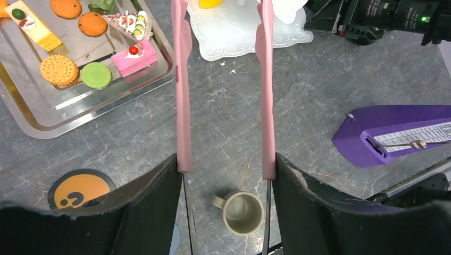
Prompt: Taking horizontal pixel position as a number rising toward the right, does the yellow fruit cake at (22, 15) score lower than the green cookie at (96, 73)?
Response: Yes

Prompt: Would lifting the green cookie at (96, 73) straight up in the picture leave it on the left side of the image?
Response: Yes

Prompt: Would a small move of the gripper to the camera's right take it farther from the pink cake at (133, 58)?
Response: Yes

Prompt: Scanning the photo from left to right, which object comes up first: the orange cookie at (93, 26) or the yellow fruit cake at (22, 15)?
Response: The yellow fruit cake

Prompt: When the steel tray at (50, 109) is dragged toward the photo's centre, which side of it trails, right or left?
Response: Left

